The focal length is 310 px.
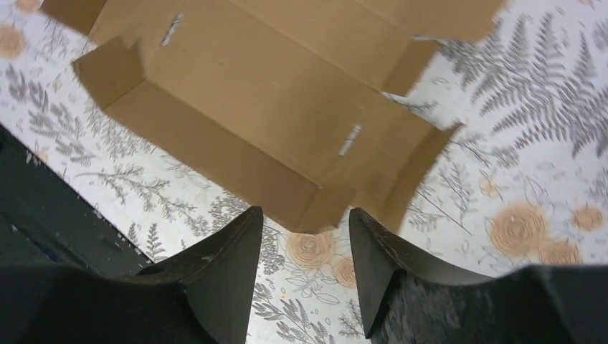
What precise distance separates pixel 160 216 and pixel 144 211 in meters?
0.016

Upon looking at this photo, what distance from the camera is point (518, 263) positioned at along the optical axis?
25.7 centimetres

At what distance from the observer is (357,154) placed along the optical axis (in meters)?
0.257

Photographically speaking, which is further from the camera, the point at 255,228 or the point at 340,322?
the point at 340,322

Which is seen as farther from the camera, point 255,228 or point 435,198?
point 435,198

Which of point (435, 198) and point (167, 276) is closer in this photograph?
point (167, 276)

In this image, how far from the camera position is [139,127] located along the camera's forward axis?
239mm

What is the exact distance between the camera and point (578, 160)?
247 mm

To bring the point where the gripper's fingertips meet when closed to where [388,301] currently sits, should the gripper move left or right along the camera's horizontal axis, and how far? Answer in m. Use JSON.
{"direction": "right", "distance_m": 0.021}

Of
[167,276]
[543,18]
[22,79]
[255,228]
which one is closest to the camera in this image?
[167,276]

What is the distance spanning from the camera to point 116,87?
24.2 cm

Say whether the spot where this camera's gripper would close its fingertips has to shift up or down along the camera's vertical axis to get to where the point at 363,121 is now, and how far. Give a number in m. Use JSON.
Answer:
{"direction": "up", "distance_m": 0.063}

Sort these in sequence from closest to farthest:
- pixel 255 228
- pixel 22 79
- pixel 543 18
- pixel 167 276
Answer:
pixel 167 276, pixel 255 228, pixel 543 18, pixel 22 79

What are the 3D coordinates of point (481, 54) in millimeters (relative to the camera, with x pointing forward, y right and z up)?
(245, 139, 97)

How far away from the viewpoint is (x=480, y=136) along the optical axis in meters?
0.250

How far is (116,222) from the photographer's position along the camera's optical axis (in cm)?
27.6

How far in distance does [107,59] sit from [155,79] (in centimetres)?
3.8

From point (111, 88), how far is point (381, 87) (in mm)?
213

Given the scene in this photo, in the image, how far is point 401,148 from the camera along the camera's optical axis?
0.254 m

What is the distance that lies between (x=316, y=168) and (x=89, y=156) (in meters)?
0.201

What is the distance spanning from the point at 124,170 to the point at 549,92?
0.360 metres

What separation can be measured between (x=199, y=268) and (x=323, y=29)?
229 mm

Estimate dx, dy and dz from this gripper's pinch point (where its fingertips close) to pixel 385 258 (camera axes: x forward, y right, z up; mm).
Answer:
(-64, 22, -4)

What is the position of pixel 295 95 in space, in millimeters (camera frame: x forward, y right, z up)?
(257, -9, 66)

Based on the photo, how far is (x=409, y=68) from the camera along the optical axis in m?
0.249

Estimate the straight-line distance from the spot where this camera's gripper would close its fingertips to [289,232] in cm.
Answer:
12.3

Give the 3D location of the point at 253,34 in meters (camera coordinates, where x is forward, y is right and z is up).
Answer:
(0.255, -0.044, 0.116)
